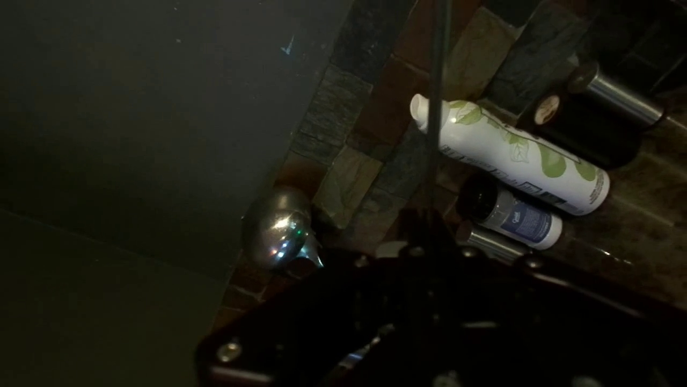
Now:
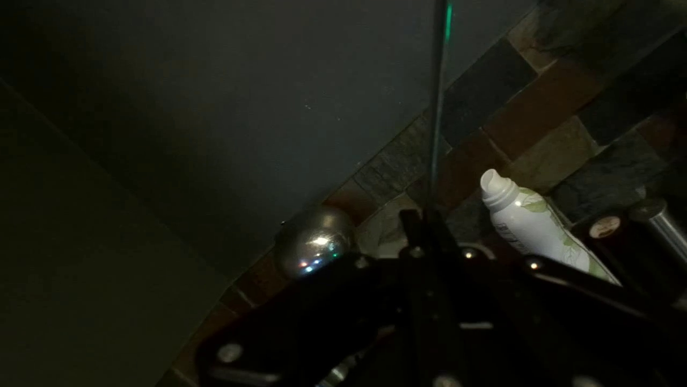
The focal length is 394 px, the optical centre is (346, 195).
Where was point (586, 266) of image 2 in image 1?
[538, 156]
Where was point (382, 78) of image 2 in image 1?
[276, 40]
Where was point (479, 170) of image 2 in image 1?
[407, 98]
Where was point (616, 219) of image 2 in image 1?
[555, 98]
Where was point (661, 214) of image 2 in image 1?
[597, 77]
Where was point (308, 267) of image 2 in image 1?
[279, 253]
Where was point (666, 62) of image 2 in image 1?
out of view
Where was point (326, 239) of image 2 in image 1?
[286, 220]
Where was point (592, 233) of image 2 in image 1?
[537, 120]
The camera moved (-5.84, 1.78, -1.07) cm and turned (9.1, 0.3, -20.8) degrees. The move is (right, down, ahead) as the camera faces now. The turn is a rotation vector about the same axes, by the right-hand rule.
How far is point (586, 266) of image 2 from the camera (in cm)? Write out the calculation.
Match in image 1: (538, 156)
Lens distortion: small
With the camera's turn undone = (538, 156) rotated by (-9.1, -0.3, 20.8) degrees = (528, 288)
Parallax in x = 528 - 586 = -58 px
Pixels from centre = 528 - 346 = 182 px
Depth = (focal length × move right - pixels from centre × move ahead) / parallax = (394 × (-5.84) - 182 × (-1.07)) / (-58) = (-2300.96 - (-194.74)) / (-58) = -2106.22 / (-58) = 36.3 cm
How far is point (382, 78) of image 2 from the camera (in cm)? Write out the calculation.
Match in image 1: (276, 40)
Lens distortion: small
With the camera's turn undone = (276, 40) rotated by (-9.1, -0.3, 20.8) degrees = (323, 93)
Parallax in x = 323 - 382 = -59 px
Pixels from centre = 323 - 346 = -23 px
Depth = (focal length × move right - pixels from centre × move ahead) / parallax = (394 × (-5.84) - (-23) × (-1.07)) / (-59) = (-2300.96 - 24.61) / (-59) = -2325.57 / (-59) = 39.4 cm
